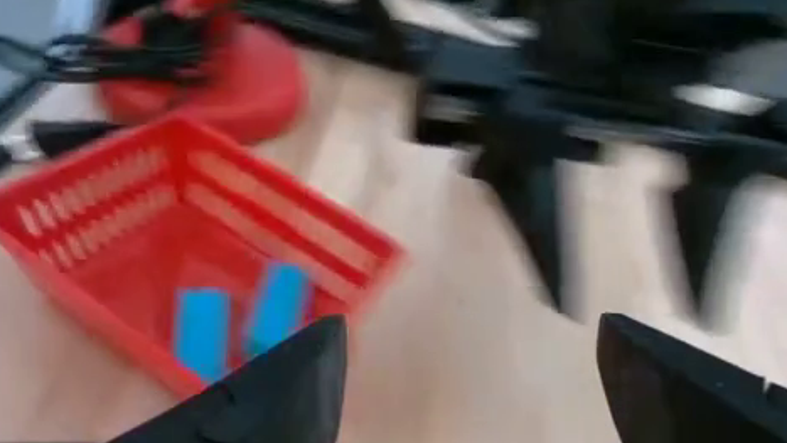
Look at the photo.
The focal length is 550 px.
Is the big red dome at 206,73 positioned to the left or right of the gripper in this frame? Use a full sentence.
With the gripper as reference, the big red dome at 206,73 sits to the left.

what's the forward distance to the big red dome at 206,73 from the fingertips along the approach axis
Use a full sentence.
The along-axis distance from the fingertips to the big red dome at 206,73 works out to 280mm.

